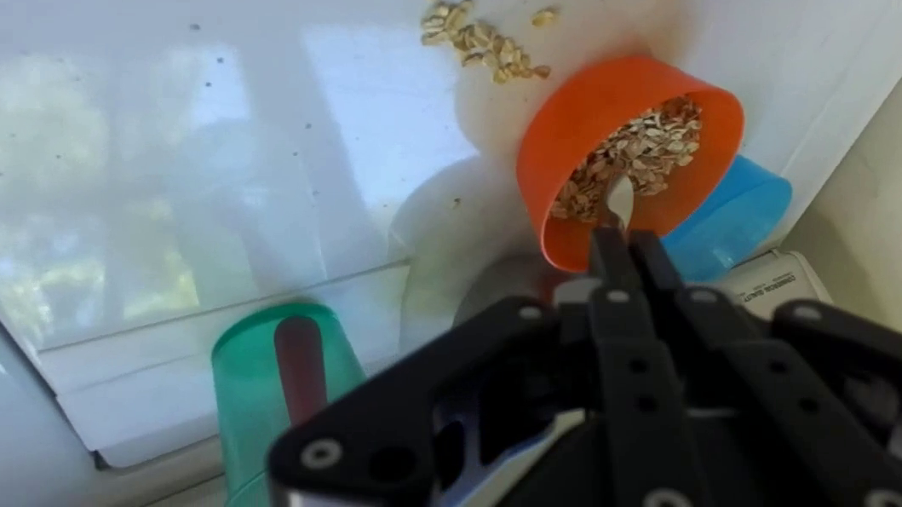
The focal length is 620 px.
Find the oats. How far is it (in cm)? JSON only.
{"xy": [652, 149], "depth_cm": 32.9}
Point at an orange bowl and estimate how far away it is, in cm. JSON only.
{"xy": [567, 119], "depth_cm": 27.9}
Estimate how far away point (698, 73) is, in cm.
34.5
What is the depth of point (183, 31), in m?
0.20
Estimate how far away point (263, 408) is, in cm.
27.9
